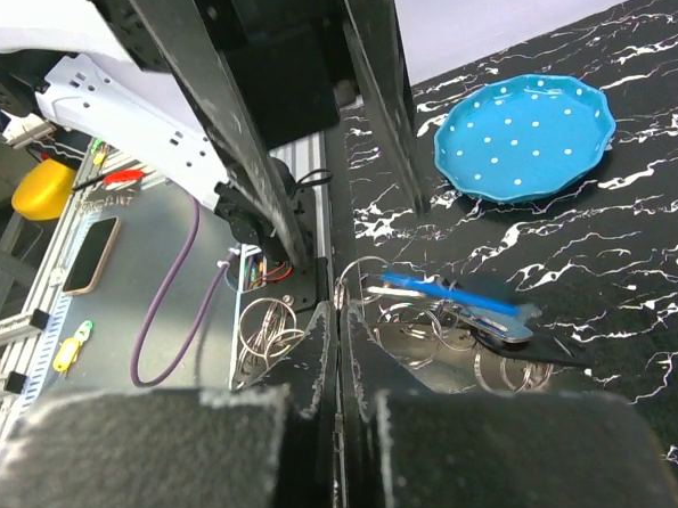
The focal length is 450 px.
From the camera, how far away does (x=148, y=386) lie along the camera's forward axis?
560mm

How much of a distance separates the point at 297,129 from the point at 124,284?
0.595 meters

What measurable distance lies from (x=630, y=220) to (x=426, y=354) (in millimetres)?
239

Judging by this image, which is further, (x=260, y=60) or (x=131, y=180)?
(x=131, y=180)

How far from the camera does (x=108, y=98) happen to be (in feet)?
1.438

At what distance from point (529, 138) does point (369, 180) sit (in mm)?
205

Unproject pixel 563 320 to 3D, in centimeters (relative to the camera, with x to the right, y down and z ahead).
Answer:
(20.6, 6.1, 40.6)

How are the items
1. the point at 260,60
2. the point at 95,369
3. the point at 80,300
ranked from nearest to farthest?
the point at 260,60 < the point at 95,369 < the point at 80,300

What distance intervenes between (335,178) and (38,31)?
0.383m

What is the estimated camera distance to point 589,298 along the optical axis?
40.7 centimetres

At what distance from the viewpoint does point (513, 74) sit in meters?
0.603

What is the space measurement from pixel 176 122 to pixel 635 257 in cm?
47.3

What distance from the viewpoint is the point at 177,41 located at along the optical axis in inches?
6.06

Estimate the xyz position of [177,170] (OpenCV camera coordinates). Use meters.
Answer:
(-0.166, -0.086, 0.459)

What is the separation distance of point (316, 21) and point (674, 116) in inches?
18.54

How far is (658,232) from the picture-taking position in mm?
413

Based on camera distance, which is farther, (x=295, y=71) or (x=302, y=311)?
(x=302, y=311)

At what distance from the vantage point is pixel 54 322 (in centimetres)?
72.4

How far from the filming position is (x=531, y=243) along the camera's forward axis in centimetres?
46.0

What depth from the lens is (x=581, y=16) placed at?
0.611 metres

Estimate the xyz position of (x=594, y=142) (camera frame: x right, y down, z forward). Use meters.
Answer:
(0.277, -0.121, 0.477)

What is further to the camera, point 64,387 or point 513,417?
point 64,387

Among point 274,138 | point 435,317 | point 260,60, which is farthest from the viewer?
point 435,317
